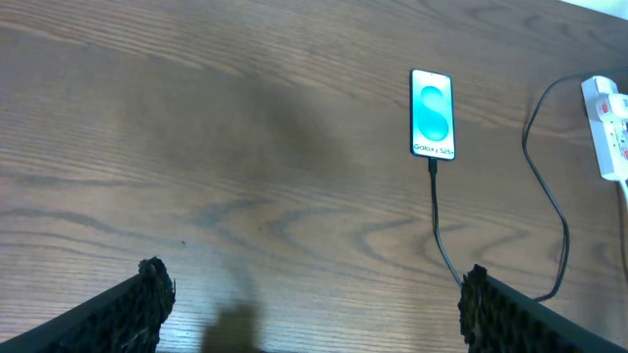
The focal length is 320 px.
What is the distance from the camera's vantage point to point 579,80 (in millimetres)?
640

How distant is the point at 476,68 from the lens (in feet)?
1.93

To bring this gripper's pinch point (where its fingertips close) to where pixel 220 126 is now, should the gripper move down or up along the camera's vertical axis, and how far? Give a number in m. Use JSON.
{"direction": "up", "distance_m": 0.104}

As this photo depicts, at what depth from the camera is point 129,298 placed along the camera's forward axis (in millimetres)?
80

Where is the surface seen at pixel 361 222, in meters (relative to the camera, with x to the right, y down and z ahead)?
(0.064, 0.064, 0.454)

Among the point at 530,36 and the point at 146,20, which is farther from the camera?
the point at 530,36

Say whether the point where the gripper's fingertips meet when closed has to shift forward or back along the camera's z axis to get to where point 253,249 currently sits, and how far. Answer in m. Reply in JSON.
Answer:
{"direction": "forward", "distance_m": 0.317}

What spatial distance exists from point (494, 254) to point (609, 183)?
30.1 centimetres

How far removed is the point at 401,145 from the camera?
0.50m

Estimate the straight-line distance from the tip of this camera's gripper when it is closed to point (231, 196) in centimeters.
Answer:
34.7

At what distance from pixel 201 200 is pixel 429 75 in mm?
421

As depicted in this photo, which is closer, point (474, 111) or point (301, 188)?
point (301, 188)

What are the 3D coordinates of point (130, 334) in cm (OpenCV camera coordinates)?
(-4.9, 4.1, 8.3)

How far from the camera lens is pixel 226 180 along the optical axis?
0.43 meters

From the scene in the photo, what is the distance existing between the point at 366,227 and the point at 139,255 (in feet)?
0.96

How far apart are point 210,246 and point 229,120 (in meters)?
0.18

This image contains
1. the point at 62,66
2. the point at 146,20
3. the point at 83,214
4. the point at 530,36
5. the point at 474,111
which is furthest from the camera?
the point at 530,36

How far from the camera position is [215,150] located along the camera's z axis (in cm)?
43.6

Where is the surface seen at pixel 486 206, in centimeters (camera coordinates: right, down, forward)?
(27.1, 4.7, 50.7)

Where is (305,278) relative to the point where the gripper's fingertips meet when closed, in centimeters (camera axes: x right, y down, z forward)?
(-1.3, 10.0, 32.1)

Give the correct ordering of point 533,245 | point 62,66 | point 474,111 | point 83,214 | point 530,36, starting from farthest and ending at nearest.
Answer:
1. point 530,36
2. point 474,111
3. point 533,245
4. point 62,66
5. point 83,214

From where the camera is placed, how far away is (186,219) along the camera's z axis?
0.40m

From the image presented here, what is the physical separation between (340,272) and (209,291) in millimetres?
169

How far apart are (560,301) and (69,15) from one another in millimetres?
843

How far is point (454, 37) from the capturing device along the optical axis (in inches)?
23.59

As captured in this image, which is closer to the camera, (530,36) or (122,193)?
(122,193)

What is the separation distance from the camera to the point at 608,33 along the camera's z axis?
0.70 meters
